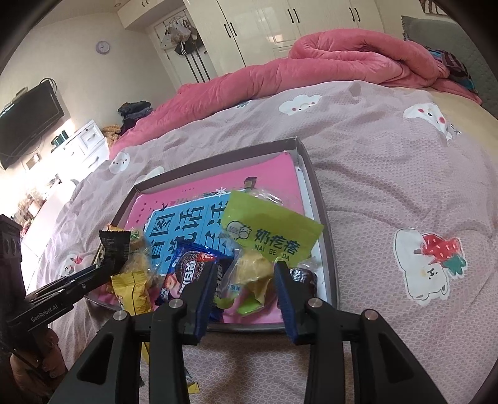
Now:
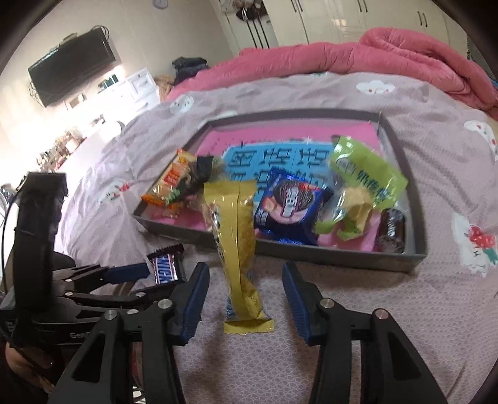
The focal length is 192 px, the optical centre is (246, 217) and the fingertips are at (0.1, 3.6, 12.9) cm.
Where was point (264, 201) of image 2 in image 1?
[167, 279]
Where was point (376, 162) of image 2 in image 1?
[276, 216]
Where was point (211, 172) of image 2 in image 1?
[129, 249]
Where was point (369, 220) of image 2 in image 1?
[273, 287]
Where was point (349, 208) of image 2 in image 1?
[243, 285]
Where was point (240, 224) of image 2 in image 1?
[137, 313]
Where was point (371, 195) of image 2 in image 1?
[277, 253]
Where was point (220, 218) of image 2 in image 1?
[124, 309]
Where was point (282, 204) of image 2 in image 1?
[181, 280]
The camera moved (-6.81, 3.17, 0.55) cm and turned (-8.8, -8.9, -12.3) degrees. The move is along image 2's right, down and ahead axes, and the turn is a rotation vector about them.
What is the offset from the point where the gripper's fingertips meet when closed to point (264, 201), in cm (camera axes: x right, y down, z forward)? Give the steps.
Match in image 1: (167, 279)
Lens distortion: too large to triangulate
Depth ≈ 16.3 cm
Right of the camera = (x − centre x) × depth ÷ focal length = (264 − 246) × 16.3 ÷ 192 = 1.5 cm
Down from the camera = (y − centre y) × depth ÷ focal length = (201 − 217) × 16.3 ÷ 192 = -1.4 cm
Offset = (right, down, depth) − fingertips = (1.5, -1.4, 16.3) − (0.1, 3.6, 12.9) = (1.4, -5.0, 3.4) cm
Between the fingers? no
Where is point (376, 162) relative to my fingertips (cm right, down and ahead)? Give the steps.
Match in image 1: (276, 216)
Lens distortion: too large to triangulate
Depth ≈ 13.7 cm
Right of the camera ≈ 11.5 cm
Down from the camera ≈ -4.8 cm
Offset = (right, down, depth) − fingertips = (11.5, -4.8, 13.7) − (0.1, 3.6, 12.9) = (11.4, -8.4, 0.8) cm
Between the fingers? no
